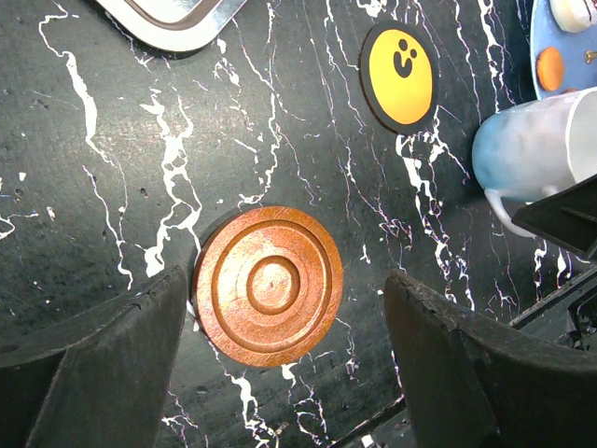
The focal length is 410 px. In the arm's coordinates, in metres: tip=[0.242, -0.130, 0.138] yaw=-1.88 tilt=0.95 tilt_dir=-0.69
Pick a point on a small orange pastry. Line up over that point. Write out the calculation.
Small orange pastry: pixel (551, 61)
Spot straight below the gripper: (199, 251)
Gap right in the picture ≈ 0.352 m
Gap up in the picture ≈ 0.179 m
Picture right, in the arm's axes = (cos(yaw), sin(yaw)) = (cos(-1.88), sin(-1.88)) = (-0.304, -0.953)
Picture up, in the arm's axes = (-sin(yaw), cos(yaw)) = (0.953, -0.304)
Move = gap right × picture right + gap up × picture up = 0.352 × (-0.304, -0.953) + 0.179 × (0.953, -0.304) = (0.064, -0.390) m
New position = tip + move = (0.242, -0.130) + (0.064, -0.390) = (0.306, -0.520) m
Length of the move = √(0.064² + (-0.390)²) = 0.395 m
Lined up already (within 0.02 m)? 0.395 ≥ 0.02, so no
